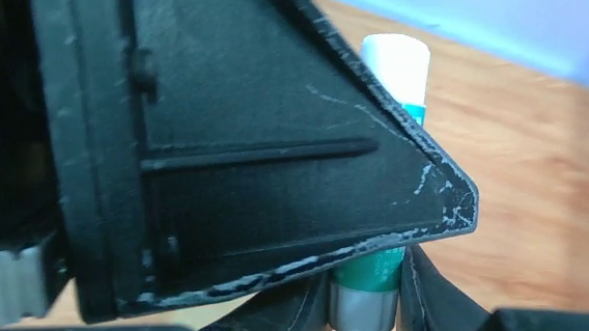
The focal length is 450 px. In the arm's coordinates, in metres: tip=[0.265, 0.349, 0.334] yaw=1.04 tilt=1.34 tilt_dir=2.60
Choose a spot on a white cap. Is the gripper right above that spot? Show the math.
White cap: pixel (394, 54)
Where the gripper would land: (343, 251)
Gap right in the picture ≈ 0.010 m
Gap up in the picture ≈ 0.028 m
Picture right, in the arm's axes = (cos(yaw), sin(yaw)) = (cos(1.04), sin(1.04)) = (0.506, 0.862)
Picture up, in the arm's axes = (-sin(yaw), cos(yaw)) = (-0.862, 0.506)
Move = gap right · picture right + gap up · picture up = 0.010 · (0.506, 0.862) + 0.028 · (-0.862, 0.506) = (-0.019, 0.023) m
Target = tip + move = (0.265, 0.349) + (-0.019, 0.023) = (0.246, 0.372) m
Distance to move = √((-0.019)² + 0.023²) = 0.030 m
Lined up (within 0.02 m)? 0.030 ≥ 0.02, so no
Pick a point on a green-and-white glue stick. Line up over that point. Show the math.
Green-and-white glue stick: pixel (364, 294)
Where the gripper would land: (343, 251)
Gap right in the picture ≈ 0.005 m
Gap up in the picture ≈ -0.021 m
Picture right, in the arm's axes = (cos(yaw), sin(yaw)) = (cos(1.04), sin(1.04)) = (0.506, 0.862)
Picture up, in the arm's axes = (-sin(yaw), cos(yaw)) = (-0.862, 0.506)
Move = gap right · picture right + gap up · picture up = 0.005 · (0.506, 0.862) + (-0.021) · (-0.862, 0.506) = (0.021, -0.006) m
Target = tip + move = (0.265, 0.349) + (0.021, -0.006) = (0.286, 0.343) m
Distance to move = √(0.021² + (-0.006)²) = 0.022 m
Lined up to begin with (within 0.02 m)? 0.022 ≥ 0.02, so no
